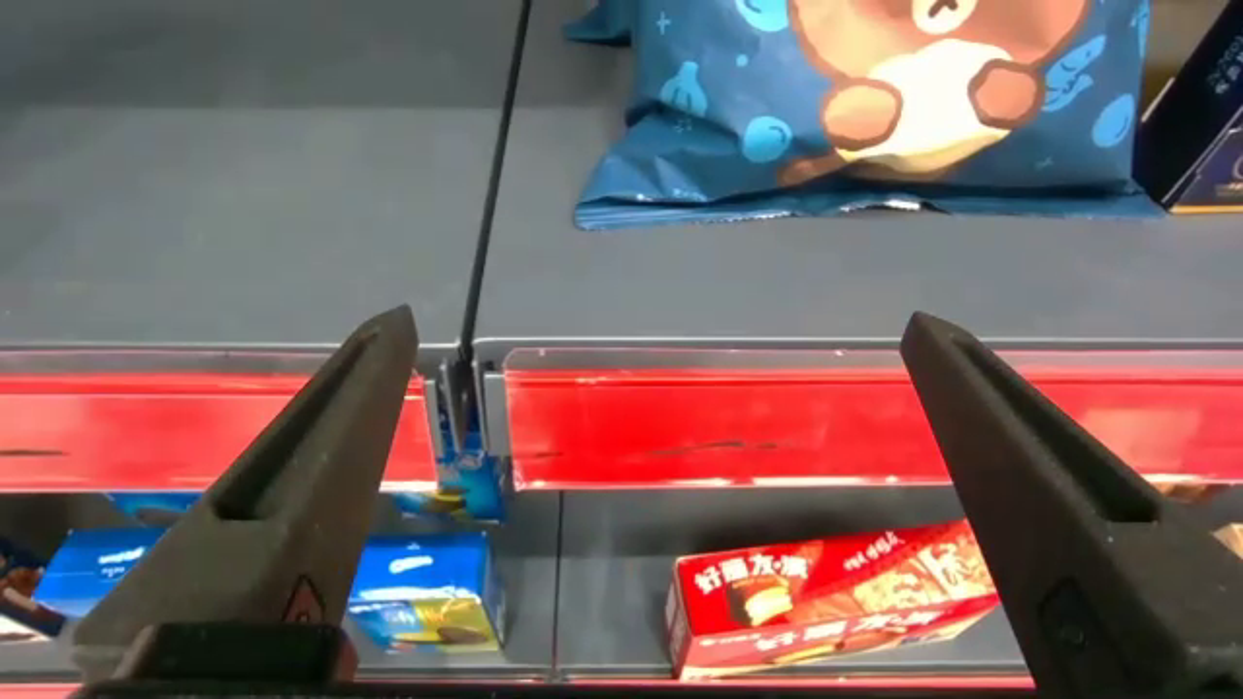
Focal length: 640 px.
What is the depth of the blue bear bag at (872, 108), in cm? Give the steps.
Real size ≈ 16.5 cm
Edges: (628, 114), (1136, 102)
Size in the image = √((1136 - 628)² + (114 - 102)²) = 508 px
Depth = focal length · real size / size in the image = 640 · 16.5 / 508 = 20.8 cm
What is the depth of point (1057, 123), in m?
0.20
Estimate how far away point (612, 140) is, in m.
0.26
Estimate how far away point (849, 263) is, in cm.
21.5
